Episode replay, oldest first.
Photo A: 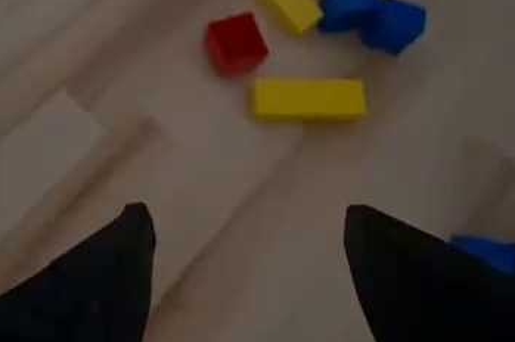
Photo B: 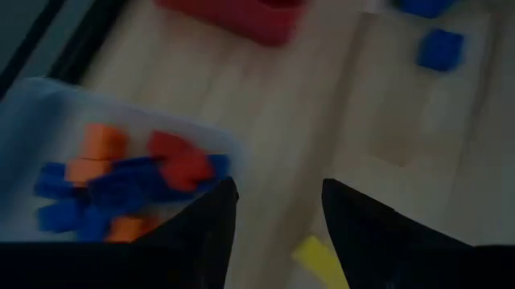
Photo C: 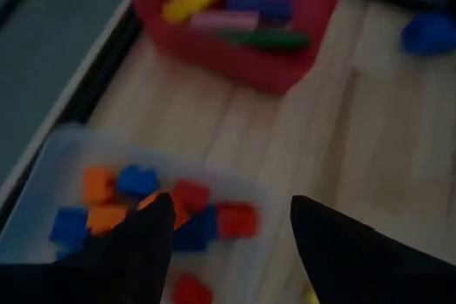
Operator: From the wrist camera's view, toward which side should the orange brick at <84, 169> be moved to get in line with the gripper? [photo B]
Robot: right
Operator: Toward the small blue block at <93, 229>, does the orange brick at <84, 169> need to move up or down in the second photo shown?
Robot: down
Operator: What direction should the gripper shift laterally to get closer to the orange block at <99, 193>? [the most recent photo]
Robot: left
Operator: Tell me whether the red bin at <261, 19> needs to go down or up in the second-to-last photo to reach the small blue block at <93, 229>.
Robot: down
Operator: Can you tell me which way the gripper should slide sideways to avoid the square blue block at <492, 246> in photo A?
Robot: left
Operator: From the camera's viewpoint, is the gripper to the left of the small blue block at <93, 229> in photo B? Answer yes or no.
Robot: no
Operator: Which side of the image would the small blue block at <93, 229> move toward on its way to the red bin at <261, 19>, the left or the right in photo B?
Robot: right
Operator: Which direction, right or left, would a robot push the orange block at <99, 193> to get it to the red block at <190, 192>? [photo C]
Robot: right
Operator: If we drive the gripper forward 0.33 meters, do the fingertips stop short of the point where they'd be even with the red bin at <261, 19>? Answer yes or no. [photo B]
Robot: no
